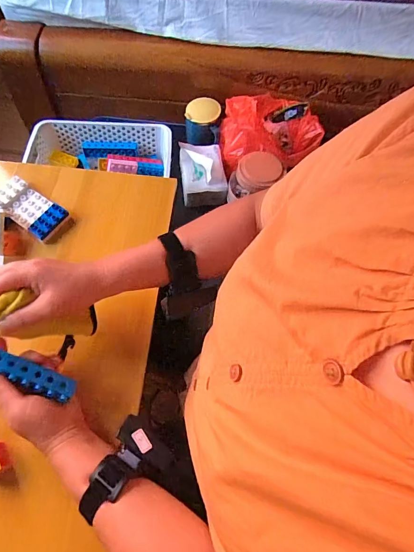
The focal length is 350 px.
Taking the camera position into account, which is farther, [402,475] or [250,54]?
[250,54]

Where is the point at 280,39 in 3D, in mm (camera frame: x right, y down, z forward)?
(152, -519, 766)

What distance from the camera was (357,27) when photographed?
2.547 feet

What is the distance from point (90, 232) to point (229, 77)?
51.0 cm

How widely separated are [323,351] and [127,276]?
0.870ft

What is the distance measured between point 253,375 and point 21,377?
0.282 metres

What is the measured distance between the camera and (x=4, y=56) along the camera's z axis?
791 mm

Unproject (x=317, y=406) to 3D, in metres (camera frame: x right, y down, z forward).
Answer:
(0.059, 0.073, 0.214)

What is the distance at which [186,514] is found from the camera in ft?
1.188

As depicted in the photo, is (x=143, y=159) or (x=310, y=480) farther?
(x=143, y=159)

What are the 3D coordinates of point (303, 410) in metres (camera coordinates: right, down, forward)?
(0.053, 0.077, 0.218)

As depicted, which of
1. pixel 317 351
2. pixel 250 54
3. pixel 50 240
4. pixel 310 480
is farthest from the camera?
pixel 250 54

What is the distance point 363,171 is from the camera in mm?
246

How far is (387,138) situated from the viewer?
0.808 feet

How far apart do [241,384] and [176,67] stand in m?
0.778

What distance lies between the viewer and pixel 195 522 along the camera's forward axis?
1.177 feet

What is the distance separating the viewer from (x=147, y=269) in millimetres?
427

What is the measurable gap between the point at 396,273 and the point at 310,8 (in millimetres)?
790

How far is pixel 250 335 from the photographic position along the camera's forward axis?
0.875 ft

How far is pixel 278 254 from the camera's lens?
0.274 m

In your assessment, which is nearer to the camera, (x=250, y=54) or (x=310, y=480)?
(x=310, y=480)

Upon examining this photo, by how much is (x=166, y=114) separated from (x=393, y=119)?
2.531 ft

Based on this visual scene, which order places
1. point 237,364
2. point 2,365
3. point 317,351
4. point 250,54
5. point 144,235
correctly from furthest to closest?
point 250,54 → point 144,235 → point 2,365 → point 237,364 → point 317,351
